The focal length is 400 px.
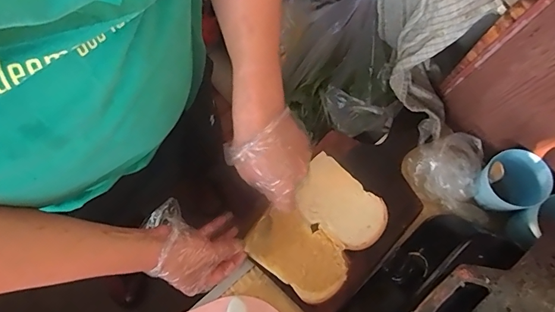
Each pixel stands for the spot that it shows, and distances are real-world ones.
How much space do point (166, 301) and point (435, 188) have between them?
0.963 meters

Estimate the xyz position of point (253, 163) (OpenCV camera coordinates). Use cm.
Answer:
(-2.7, 0.8, 43.2)

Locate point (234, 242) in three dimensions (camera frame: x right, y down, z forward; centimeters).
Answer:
(-5.9, 11.7, 53.5)

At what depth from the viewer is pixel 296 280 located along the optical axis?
0.534m

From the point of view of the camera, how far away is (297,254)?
21.41 inches

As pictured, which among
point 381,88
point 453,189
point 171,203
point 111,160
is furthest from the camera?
point 381,88

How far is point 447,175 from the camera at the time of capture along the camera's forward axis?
549 millimetres

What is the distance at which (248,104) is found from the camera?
16.27 inches

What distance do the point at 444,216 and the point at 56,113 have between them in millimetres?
498

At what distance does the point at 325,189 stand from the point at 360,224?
0.067 m

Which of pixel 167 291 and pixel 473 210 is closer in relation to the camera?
pixel 473 210

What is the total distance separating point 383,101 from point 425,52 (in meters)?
0.173

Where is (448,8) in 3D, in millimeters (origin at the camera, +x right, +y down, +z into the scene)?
(190, -165, 449)

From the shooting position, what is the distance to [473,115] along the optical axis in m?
0.550

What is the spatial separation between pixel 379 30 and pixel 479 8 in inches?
6.48

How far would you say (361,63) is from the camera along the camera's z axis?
68.8cm

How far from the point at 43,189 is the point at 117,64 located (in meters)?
0.149

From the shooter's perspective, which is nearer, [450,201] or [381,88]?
[450,201]

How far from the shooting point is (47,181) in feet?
1.126

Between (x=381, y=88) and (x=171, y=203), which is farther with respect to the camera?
(x=381, y=88)

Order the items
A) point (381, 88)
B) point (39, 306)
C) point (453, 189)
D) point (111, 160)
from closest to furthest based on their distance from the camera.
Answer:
point (111, 160)
point (453, 189)
point (381, 88)
point (39, 306)

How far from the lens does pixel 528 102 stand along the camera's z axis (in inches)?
18.16

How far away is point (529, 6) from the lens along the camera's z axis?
15.22 inches
